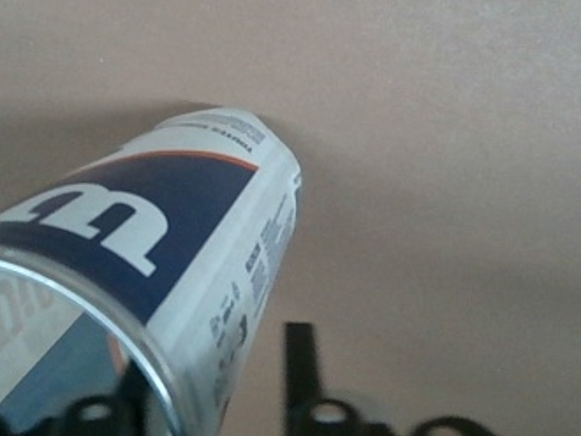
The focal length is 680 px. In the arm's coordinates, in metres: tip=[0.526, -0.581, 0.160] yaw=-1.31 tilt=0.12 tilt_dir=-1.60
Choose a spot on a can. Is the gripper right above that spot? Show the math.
Can: pixel (143, 262)
Where the gripper would land: (228, 388)
Offset right in the picture ≈ -0.016 m
Offset up in the picture ≈ 0.040 m
Picture right, in the arm's axes = (cos(yaw), sin(yaw)) = (cos(-1.31), sin(-1.31)) = (0.258, -0.966)
Picture up, in the arm's axes = (-sin(yaw), cos(yaw)) = (0.966, 0.258)
Move = offset right * picture right + offset up * picture up = -0.016 * (0.258, -0.966) + 0.040 * (0.966, 0.258) = (0.035, 0.026) m
New position = tip + move = (0.526, -0.581) + (0.035, 0.026) = (0.561, -0.555) m
Distance to move = sqrt(0.035^2 + 0.026^2) = 0.044 m
Lined up (within 0.02 m)? 0.044 >= 0.02, so no
